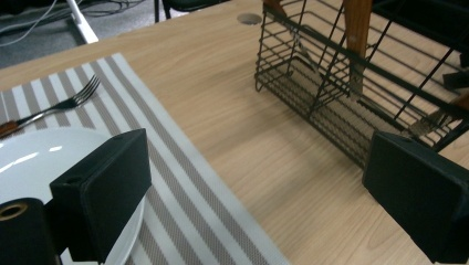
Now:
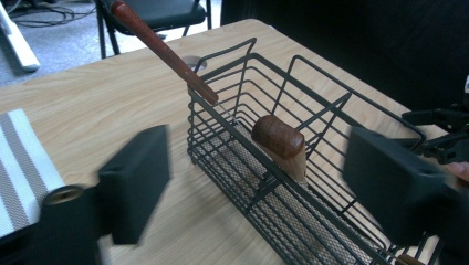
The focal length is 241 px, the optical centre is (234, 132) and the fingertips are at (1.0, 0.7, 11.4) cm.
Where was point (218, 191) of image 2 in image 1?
[281, 110]
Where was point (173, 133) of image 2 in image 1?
[238, 69]
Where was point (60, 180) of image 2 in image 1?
[155, 99]
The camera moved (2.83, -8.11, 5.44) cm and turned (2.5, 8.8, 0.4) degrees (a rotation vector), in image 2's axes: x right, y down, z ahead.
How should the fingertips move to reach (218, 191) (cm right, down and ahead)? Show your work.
In image 1: (281, 110)
Lens distortion: small
Without the rotation = (281, 110) rotated by (-2.5, -8.8, -0.4) degrees = (243, 121)
Shift in y = 121 − 191 = -70 px
Pixels from centre = 121 − 132 = -11 px
Depth = (focal length × move down − pixels from centre × move ahead) / shift = (241 × (-8.11) − (-11) × 5.44) / (-70) = (-1954.51 − (-59.84)) / (-70) = -1894.67 / (-70) = 27.1 cm
Right of the camera = (x − centre x) × depth / focal length = (218 − 234) × 27.1 / 241 = -1.8 cm
Down from the camera = (y − centre y) × depth / focal length = (191 − 132) × 27.1 / 241 = 6.6 cm
Offset = (right, down, depth) − fingertips = (-1.8, 6.6, 27.1) − (1.0, 0.7, 11.4) = (-2.8, 5.9, 15.7) cm
Would the fingertips close on that exact spot? no
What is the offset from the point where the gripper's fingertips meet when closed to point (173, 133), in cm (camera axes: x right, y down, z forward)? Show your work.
In image 1: (238, 69)
Lens distortion: small
Without the rotation = (238, 69) rotated by (-2.5, -8.8, -0.4) degrees = (201, 80)
Shift in y = 80 − 133 = -53 px
Pixels from centre = 80 − 132 = -52 px
Depth = (focal length × move down − pixels from centre × move ahead) / shift = (241 × (-8.11) − (-52) × 5.44) / (-53) = (-1954.51 − (-282.88)) / (-53) = -1671.63 / (-53) = 31.5 cm
Right of the camera ≈ -8.1 cm
Down from the camera ≈ 0.0 cm
Offset = (right, down, depth) − fingertips = (-8.1, 0.0, 31.5) − (1.0, 0.7, 11.4) = (-9.1, -0.7, 20.1) cm
Would the fingertips close on that exact spot? no
